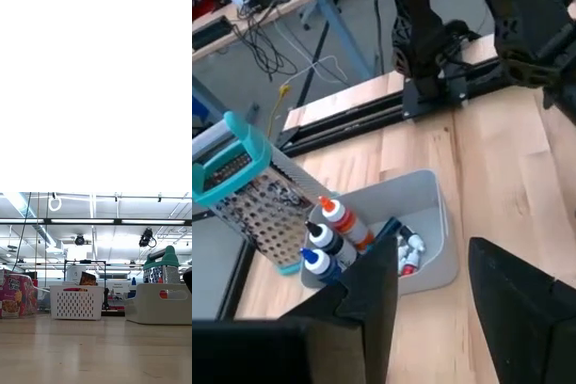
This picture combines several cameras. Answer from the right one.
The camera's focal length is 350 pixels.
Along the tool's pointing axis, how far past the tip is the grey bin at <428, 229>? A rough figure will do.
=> 36 cm
